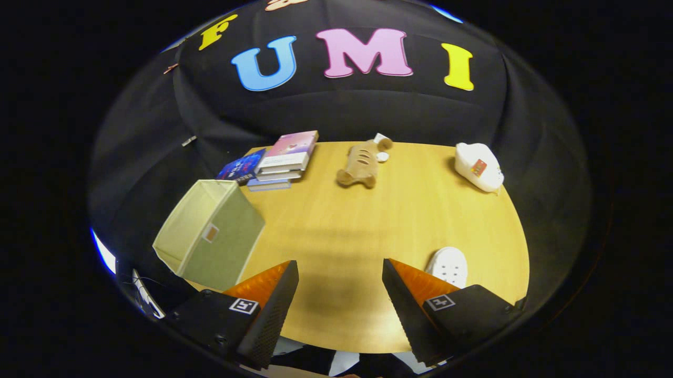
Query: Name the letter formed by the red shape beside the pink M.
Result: No red letter there; a blue U and a yellow I are beside it.
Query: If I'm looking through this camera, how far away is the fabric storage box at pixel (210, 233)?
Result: Approximately 26.6 cm.
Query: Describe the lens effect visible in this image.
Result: Wide fisheye distortion with dark, rounded edges.
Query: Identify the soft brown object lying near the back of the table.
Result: It looks like a brown plush toy.
